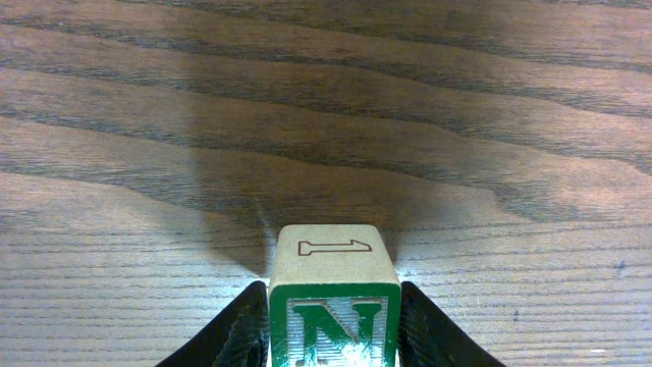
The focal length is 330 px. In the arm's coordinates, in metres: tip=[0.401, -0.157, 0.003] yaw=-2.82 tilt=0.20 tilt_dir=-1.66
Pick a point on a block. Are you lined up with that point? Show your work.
Block: pixel (333, 283)
Where the gripper would land: (324, 301)
Offset right in the picture ≈ 0.001 m
Offset up in the picture ≈ 0.018 m
Picture right, in the arm's axes = (cos(yaw), sin(yaw)) = (cos(-2.82), sin(-2.82)) = (-0.949, -0.316)
Picture up, in the arm's axes = (-sin(yaw), cos(yaw)) = (0.316, -0.949)
Move = offset right × picture right + offset up × picture up = 0.001 × (-0.949, -0.316) + 0.018 × (0.316, -0.949) = (0.005, -0.017) m
Goal = tip + move = (0.401, -0.157) + (0.005, -0.017) = (0.406, -0.174) m
Length of the move = √(0.005² + (-0.017)²) = 0.018 m
Lined up (within 0.02 m)? 0.018 < 0.02, so yes
